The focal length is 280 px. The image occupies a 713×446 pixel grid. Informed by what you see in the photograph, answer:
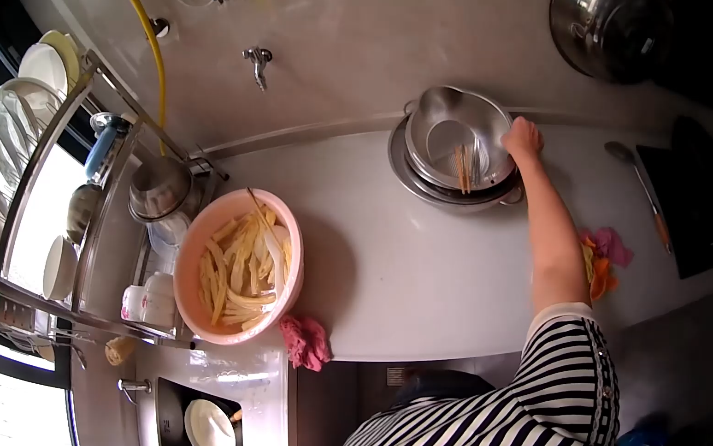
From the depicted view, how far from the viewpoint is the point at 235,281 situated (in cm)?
58.6

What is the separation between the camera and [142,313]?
540 millimetres

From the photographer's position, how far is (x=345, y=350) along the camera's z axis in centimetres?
54.7

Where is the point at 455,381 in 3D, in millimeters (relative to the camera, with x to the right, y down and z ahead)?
(183, 294, 446)

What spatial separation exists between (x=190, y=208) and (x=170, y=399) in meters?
0.622

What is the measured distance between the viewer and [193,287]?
22.76 inches

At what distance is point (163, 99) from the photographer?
53.2 cm

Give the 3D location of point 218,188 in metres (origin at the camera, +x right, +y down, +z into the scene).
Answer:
(-0.428, -0.110, 0.802)

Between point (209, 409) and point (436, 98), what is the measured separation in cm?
108.4

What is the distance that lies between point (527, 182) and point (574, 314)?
9.74 inches

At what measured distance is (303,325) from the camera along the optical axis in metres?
0.557

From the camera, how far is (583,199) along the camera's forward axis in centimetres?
58.7

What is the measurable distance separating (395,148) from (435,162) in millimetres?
115

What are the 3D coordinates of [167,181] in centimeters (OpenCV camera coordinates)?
(-51.9, -11.9, 65.0)

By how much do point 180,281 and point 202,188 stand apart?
0.961ft

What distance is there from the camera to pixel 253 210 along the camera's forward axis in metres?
0.624

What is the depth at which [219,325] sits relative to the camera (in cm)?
53.2

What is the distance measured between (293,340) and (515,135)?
1.897 feet
